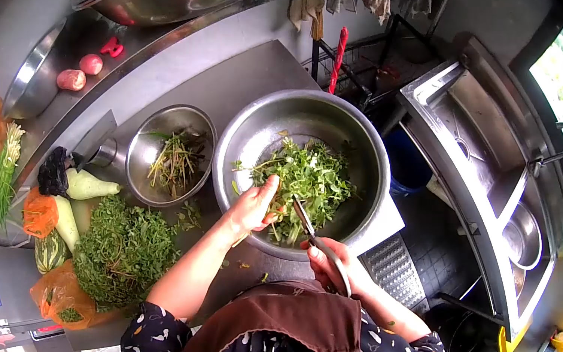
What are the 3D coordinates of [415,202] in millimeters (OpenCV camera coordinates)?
(854, 148, 1267)

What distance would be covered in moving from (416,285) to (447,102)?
117.8 cm

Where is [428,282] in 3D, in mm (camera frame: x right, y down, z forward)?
(1081, 723, 1271)

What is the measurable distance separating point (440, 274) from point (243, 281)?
155.1 cm

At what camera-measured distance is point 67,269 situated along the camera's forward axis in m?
0.444

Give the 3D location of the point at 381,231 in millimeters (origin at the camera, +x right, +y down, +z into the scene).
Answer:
(265, 139, 551)

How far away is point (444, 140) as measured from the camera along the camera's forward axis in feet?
1.997

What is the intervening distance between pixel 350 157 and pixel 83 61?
0.629 metres

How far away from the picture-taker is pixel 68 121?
0.265m

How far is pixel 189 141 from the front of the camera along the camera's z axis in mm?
627

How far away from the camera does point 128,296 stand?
1.680 feet

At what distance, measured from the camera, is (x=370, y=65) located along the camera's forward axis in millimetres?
1117

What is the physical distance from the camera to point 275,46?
28.94 inches

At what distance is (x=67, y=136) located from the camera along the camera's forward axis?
0.537 metres

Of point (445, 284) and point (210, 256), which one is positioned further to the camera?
point (445, 284)

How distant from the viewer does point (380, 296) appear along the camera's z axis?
0.309 m

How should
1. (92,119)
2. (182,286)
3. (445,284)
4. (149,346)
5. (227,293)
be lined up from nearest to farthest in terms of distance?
(149,346), (182,286), (227,293), (92,119), (445,284)

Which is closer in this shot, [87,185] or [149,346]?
[149,346]

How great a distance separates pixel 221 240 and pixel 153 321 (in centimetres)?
16.6

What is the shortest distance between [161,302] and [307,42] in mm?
970

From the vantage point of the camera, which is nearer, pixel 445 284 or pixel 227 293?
pixel 227 293

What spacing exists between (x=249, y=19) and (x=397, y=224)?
0.753 m

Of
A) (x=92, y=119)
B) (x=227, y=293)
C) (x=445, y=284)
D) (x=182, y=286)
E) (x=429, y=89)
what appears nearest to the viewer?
(x=182, y=286)
